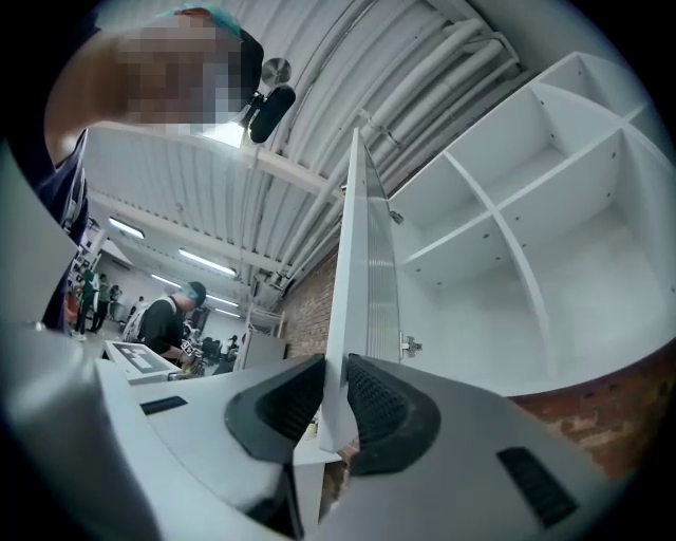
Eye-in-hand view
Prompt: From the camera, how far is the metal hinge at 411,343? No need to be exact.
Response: It's about 34 centimeters away.

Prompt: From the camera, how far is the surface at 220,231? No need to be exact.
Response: It's about 237 centimeters away.

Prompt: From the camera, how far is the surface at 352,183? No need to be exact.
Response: It's about 19 centimeters away.

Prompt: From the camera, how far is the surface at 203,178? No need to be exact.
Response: It's about 148 centimeters away.

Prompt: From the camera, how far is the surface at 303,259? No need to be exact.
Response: It's about 212 centimeters away.

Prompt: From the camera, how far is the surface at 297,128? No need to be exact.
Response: It's about 112 centimeters away.

